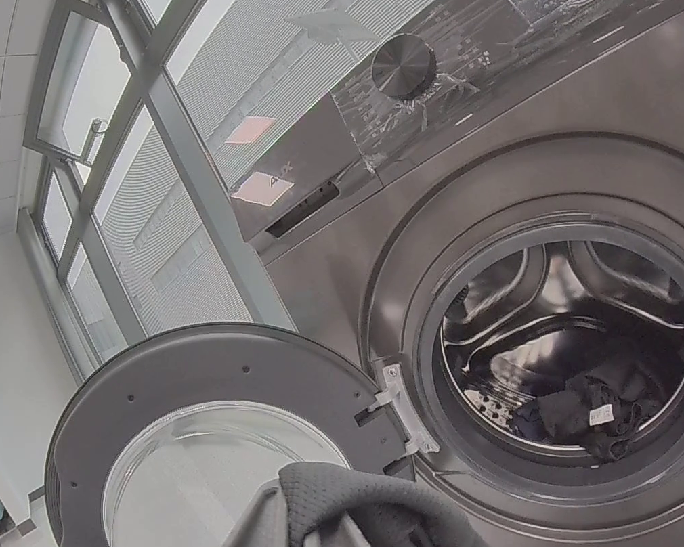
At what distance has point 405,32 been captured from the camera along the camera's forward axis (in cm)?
28.8

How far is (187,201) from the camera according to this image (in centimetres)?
168.1

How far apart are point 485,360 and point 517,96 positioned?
535 mm

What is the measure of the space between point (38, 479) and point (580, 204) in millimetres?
4075

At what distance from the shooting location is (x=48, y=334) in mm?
2889

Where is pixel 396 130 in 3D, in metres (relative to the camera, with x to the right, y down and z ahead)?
(0.053, -0.133, 0.320)

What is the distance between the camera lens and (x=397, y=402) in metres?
0.423

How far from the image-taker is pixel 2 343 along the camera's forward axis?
249.1 centimetres

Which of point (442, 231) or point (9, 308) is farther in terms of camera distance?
point (9, 308)

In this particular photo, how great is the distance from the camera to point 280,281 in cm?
47.2

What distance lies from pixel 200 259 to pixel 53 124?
1944mm

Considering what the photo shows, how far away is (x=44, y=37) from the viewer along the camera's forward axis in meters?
1.563

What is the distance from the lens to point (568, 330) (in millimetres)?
563

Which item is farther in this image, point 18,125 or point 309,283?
point 18,125

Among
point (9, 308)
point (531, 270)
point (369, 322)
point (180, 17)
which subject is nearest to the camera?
point (369, 322)

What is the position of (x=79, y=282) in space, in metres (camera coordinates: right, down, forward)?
(-2.534, 0.059, 2.842)

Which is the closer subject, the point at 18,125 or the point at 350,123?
the point at 350,123

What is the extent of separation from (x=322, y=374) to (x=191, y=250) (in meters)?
1.626

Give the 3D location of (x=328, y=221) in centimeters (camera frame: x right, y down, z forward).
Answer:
(-1.5, -6.0, 40.0)

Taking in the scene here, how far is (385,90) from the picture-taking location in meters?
0.309

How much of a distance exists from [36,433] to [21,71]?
3208 millimetres

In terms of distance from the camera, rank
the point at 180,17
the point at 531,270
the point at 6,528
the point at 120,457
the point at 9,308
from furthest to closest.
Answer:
the point at 9,308 → the point at 6,528 → the point at 180,17 → the point at 531,270 → the point at 120,457

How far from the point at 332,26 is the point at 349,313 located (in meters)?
1.141
